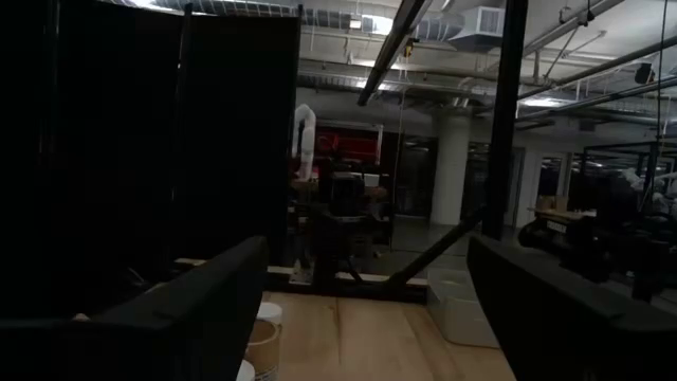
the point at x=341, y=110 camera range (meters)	5.39
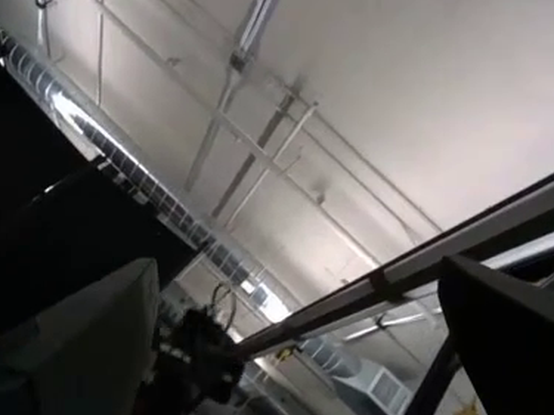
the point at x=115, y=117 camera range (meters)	4.51
